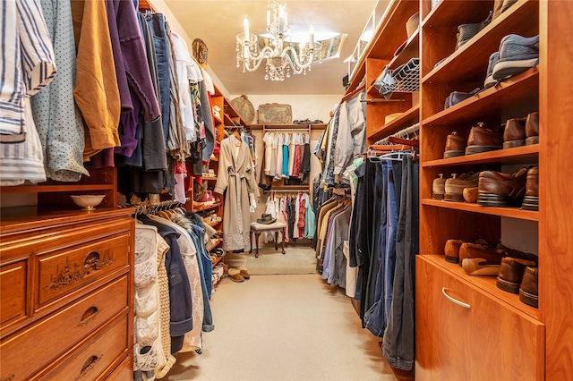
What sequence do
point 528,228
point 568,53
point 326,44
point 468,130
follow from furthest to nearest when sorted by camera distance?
point 326,44, point 468,130, point 528,228, point 568,53

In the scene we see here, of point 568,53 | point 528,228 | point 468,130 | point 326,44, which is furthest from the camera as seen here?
point 326,44

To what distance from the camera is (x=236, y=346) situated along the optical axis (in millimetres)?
1709

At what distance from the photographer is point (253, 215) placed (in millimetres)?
4590

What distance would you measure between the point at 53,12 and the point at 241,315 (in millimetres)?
2068

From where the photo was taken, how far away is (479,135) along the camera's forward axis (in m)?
0.93

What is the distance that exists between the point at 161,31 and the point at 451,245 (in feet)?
5.16

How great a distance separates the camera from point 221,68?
3389 millimetres

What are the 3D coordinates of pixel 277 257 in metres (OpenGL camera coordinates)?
(-0.13, -0.95, -3.74)

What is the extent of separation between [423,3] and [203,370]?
2.21m

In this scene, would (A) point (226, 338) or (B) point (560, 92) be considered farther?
(A) point (226, 338)

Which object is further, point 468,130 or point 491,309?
point 468,130

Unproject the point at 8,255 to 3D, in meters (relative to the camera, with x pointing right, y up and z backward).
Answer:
(-0.61, -0.14, -0.58)

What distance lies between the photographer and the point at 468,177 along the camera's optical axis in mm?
1056

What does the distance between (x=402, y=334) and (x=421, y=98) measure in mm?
1077

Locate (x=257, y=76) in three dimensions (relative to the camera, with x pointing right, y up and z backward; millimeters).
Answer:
(-405, 1591, -3662)

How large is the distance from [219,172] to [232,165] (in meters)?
0.22

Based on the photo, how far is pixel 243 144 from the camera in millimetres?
3277

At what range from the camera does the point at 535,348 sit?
0.64 m

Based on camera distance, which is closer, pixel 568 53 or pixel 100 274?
pixel 568 53

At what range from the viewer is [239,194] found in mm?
3236

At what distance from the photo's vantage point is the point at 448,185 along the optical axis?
1.04 m

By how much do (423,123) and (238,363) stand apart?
164cm
